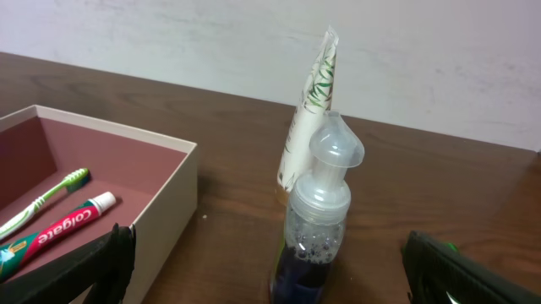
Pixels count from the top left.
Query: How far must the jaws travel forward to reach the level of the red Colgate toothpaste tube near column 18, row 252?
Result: 10.1 cm
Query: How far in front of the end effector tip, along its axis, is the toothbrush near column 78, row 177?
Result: 19.2 cm
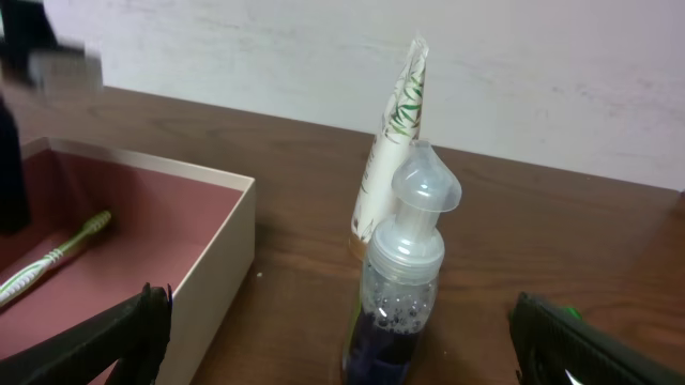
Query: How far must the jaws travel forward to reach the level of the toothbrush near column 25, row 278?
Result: 13.3 cm
